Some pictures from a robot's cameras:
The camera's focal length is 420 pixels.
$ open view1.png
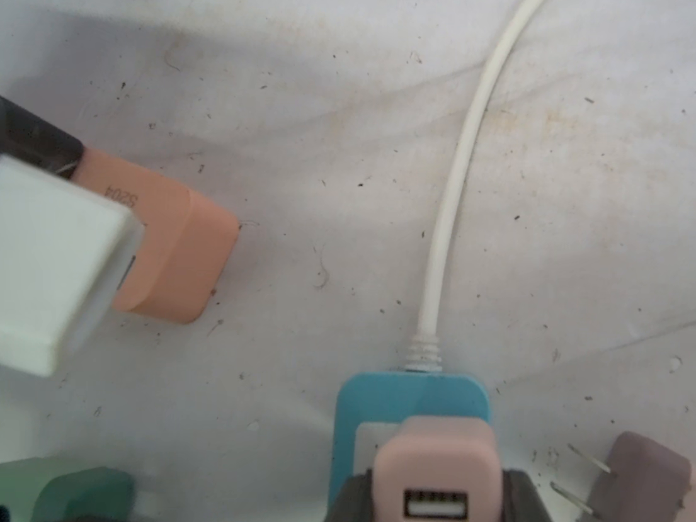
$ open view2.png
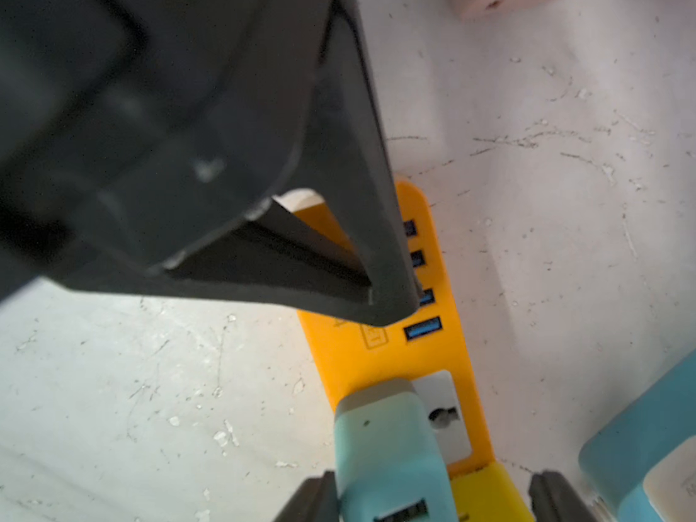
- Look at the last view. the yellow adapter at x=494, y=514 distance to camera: 12 cm
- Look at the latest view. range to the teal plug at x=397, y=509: 10 cm
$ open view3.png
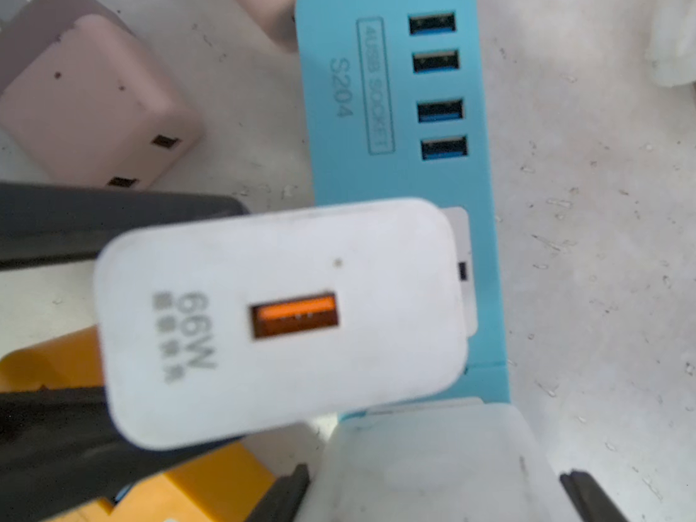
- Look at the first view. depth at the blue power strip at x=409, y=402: 13 cm
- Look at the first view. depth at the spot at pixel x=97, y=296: 9 cm
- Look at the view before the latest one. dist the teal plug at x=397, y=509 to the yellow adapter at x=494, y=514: 5 cm
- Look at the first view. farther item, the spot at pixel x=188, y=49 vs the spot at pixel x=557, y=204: The spot at pixel x=188, y=49
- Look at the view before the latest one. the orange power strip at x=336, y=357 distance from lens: 14 cm
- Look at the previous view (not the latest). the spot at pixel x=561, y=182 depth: 15 cm
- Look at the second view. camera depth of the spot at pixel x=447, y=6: 14 cm
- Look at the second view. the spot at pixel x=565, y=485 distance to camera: 8 cm
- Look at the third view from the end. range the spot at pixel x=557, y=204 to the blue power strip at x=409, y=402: 9 cm
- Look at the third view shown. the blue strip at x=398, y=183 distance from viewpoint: 11 cm
